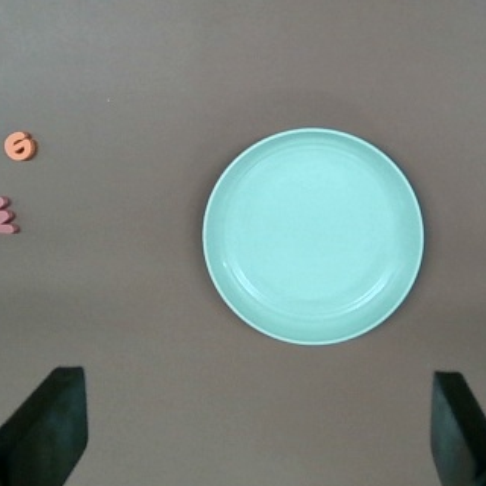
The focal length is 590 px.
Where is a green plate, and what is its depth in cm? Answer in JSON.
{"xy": [313, 236], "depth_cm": 54.6}
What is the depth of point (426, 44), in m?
0.530
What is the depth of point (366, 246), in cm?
54.4
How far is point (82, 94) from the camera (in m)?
0.546
